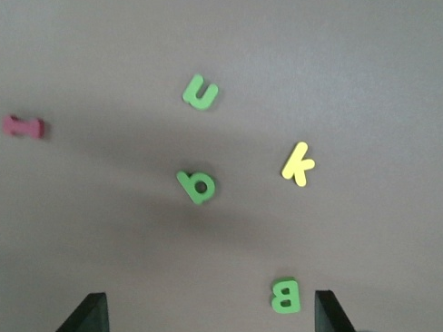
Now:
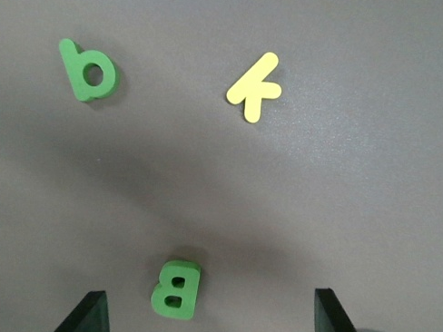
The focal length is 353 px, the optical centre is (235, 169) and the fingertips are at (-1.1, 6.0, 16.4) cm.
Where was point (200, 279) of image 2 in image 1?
[298, 286]
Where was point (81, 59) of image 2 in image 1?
[191, 180]
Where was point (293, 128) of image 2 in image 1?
[330, 184]
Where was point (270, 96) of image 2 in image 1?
[309, 167]
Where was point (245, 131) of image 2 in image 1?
[299, 192]
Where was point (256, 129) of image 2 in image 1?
[306, 190]
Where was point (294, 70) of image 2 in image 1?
[319, 147]
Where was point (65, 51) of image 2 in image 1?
[181, 178]
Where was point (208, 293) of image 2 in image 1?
[304, 292]
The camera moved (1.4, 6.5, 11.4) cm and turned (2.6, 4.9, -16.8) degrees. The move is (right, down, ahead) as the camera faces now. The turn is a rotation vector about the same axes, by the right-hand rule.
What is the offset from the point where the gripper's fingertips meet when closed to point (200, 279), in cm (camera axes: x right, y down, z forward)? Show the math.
Same point in image 1: (298, 286)
Lens distortion: small
With the camera's turn undone = (298, 286) rotated by (-2.6, -4.9, 16.8) degrees = (229, 312)
Parallax in y = 312 - 279 = 33 px
Pixels from centre = 312 - 169 = 143 px
Depth = (focal length * move down - pixels from centre * move ahead) / parallax = (353 * 6.5 - 143 * 11.4) / 33 = (2294.5 - 1630.2) / 33 = 664.3 / 33 = 20.1 cm
Right of the camera = (x - centre x) * depth / focal length = (200 - 235) * 20.1 / 353 = -2.0 cm
Down from the camera = (y - centre y) * depth / focal length = (279 - 169) * 20.1 / 353 = 6.3 cm
Offset = (right, down, depth) - fingertips = (-2.0, 6.3, 20.1) - (-1.1, 6.0, 16.4) = (-0.9, 0.3, 3.7) cm
Would the fingertips close on that exact spot? no
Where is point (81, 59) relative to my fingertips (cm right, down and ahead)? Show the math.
Same point in image 1: (191, 180)
Lens distortion: small
With the camera's turn undone = (191, 180) rotated by (-2.6, -4.9, 16.8) degrees = (157, 178)
Parallax in y = 178 - 59 = 119 px
Pixels from centre = 178 - 169 = 9 px
Depth = (focal length * move down - pixels from centre * move ahead) / parallax = (353 * 6.5 - 9 * 11.4) / 119 = (2294.5 - 102.6) / 119 = 2191.9 / 119 = 18.4 cm
Right of the camera = (x - centre x) * depth / focal length = (81 - 235) * 18.4 / 353 = -8.0 cm
Down from the camera = (y - centre y) * depth / focal length = (59 - 169) * 18.4 / 353 = -5.7 cm
Offset = (right, down, depth) - fingertips = (-8.0, -5.7, 18.4) - (-1.1, 6.0, 16.4) = (-6.9, -11.7, 2.0) cm
Would the fingertips close on that exact spot? no
